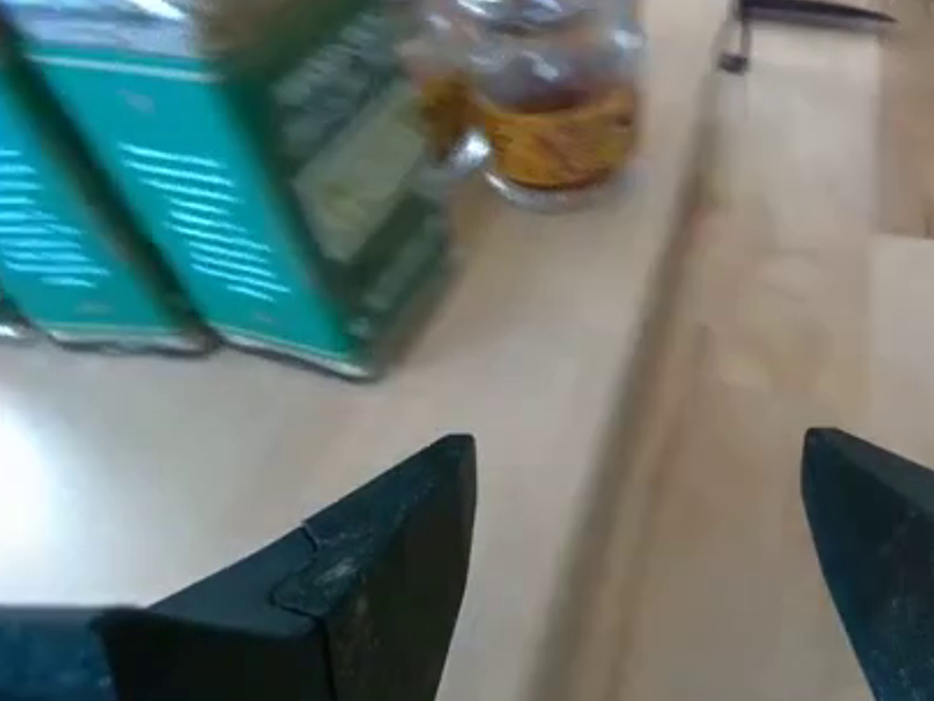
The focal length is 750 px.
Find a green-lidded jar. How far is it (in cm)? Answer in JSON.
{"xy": [197, 15], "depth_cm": 10.4}
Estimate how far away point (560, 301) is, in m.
0.16
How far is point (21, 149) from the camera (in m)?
0.12
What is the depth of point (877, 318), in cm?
20.9
